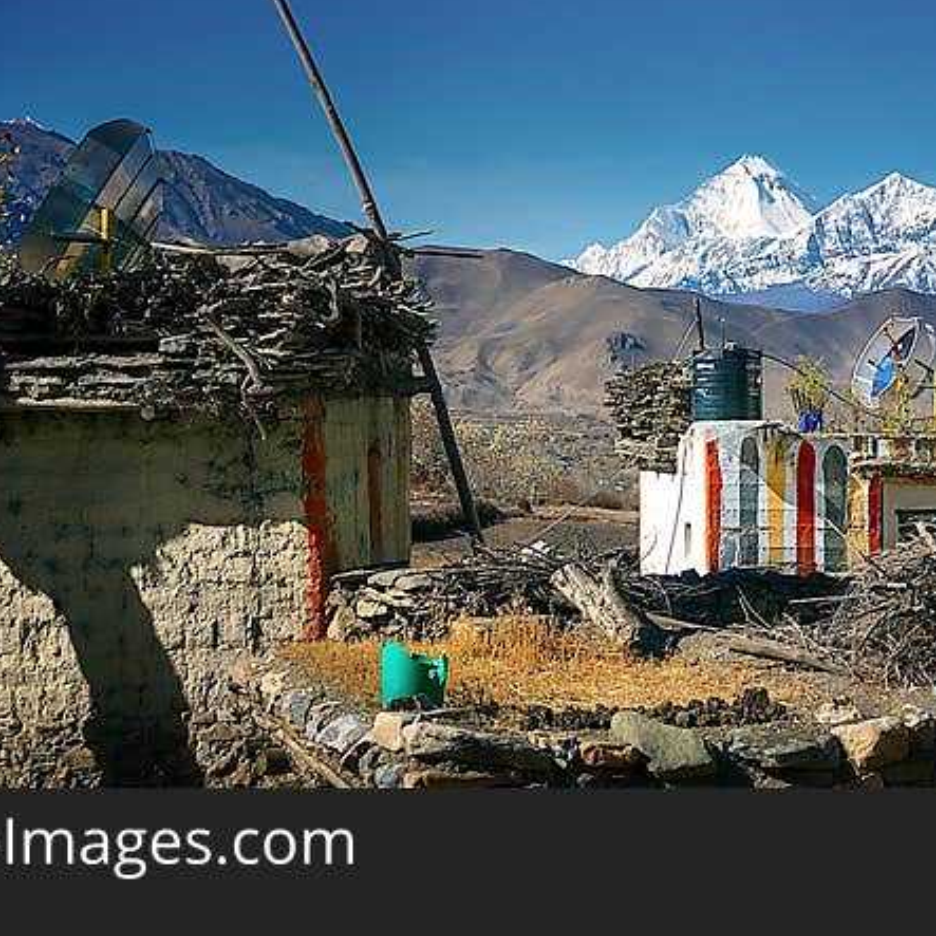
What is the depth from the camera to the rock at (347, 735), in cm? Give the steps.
Opposite edges: (322, 746), (370, 717)
Real span parallel to the image plane ≈ 27.1 cm
Apparent span = √((370 - 322)² + (746 - 717)²) = 56 px
Focal length ≈ 1450 px
Depth = focal length × real span / apparent span = 1450 × 27.1 / 56 = 701.7 cm
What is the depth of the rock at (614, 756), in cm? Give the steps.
Opposite edges: (577, 751), (643, 761)
Real span parallel to the image plane ≈ 29.6 cm
Apparent span = √((643 - 577)² + (761 - 751)²) = 67 px
Depth = focal length × real span / apparent span = 1450 × 29.6 / 67 = 640.6 cm
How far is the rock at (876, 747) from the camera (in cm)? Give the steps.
Opposite edges: (844, 752), (910, 734)
Real span parallel to the image plane ≈ 32.3 cm
Apparent span = √((910 - 844)² + (752 - 734)²) = 68 px
Depth = focal length × real span / apparent span = 1450 × 32.3 / 68 = 688.7 cm
